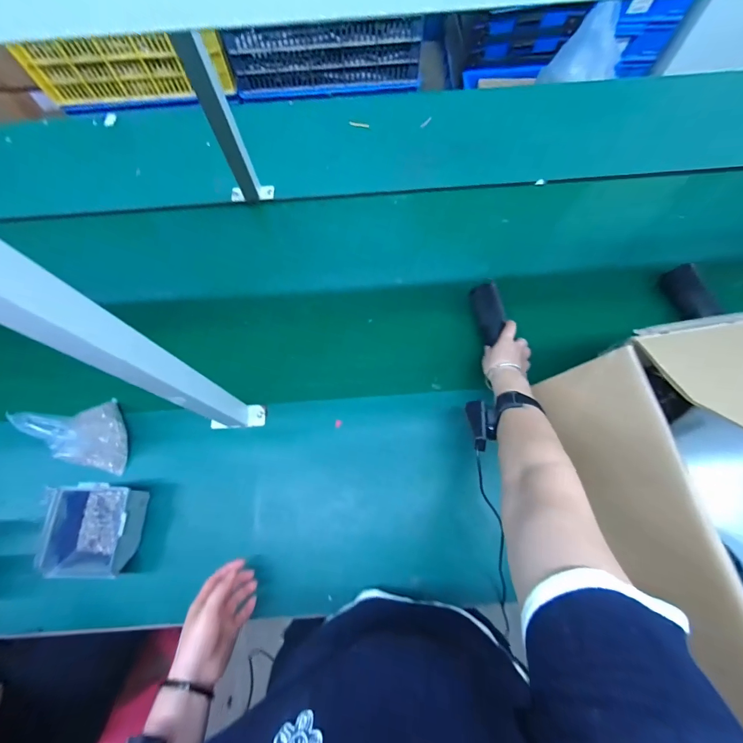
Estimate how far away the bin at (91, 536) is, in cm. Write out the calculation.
Edges: (43, 528), (143, 528)
Physical span: about 16.0 cm
Apparent span = 143 - 43 = 100 px
Focal length: about 350 px
Distance = focal length * physical span / apparent span = 350 * 16.0 / 100 = 56.0 cm
